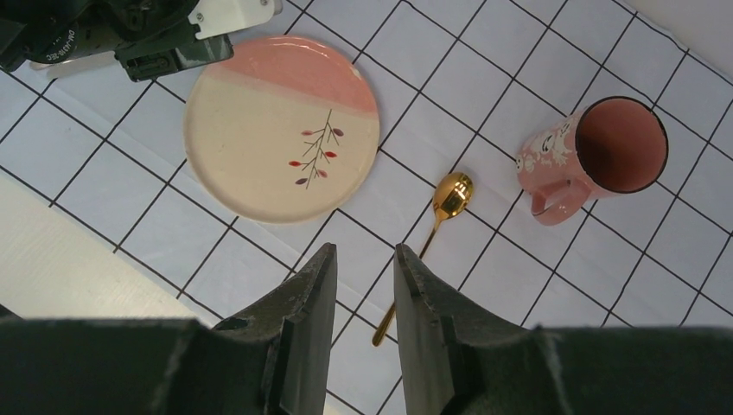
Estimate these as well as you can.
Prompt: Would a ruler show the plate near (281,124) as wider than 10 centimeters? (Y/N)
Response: Y.

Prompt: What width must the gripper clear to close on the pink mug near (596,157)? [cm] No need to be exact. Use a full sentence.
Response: A grasp on the pink mug near (596,157) requires a jaw opening of about 8 centimeters.

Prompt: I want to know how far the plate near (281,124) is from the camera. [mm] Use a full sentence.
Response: Along the camera's viewing axis, the plate near (281,124) is 409 millimeters out.

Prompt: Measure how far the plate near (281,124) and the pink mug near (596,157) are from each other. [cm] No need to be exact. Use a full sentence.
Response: The Euclidean distance from the plate near (281,124) to the pink mug near (596,157) measures 34 centimeters.

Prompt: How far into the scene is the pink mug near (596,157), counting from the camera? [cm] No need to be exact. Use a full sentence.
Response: From the viewpoint of this photo, the pink mug near (596,157) is 39 centimeters away.

